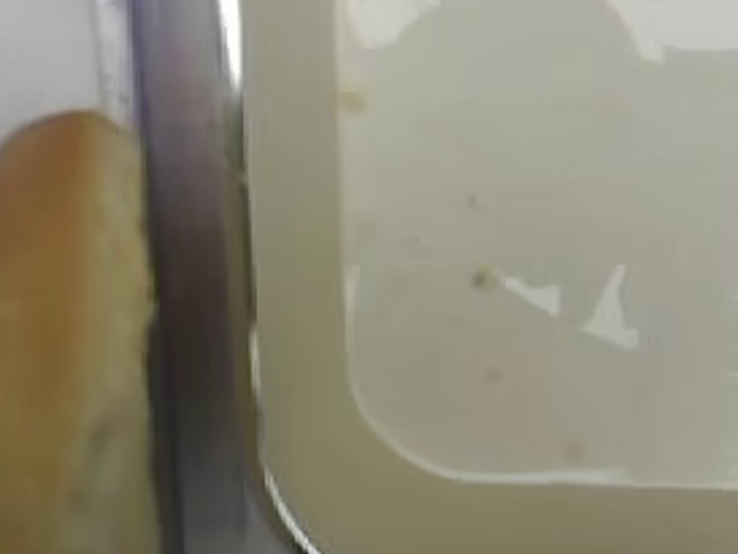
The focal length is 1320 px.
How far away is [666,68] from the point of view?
169 mm

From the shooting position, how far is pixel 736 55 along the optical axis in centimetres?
16.8

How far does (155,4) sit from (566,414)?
0.259ft

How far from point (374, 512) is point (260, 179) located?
48 mm

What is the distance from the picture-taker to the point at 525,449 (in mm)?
187

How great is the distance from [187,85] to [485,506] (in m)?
0.071

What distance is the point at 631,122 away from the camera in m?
0.172

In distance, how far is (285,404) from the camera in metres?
0.175

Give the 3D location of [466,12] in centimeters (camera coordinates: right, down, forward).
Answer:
(1.2, -3.4, 17.0)

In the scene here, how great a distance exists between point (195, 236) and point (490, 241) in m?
0.041

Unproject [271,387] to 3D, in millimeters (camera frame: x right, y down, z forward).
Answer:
(-13, 14, 171)

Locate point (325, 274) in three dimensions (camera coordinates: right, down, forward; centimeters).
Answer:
(-0.6, 0.0, 18.1)

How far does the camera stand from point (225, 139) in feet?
0.586

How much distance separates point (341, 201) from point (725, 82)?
5.2 centimetres

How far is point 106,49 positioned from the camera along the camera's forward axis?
178 millimetres

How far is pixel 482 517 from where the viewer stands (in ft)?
0.608

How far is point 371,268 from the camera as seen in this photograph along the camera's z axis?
181 mm
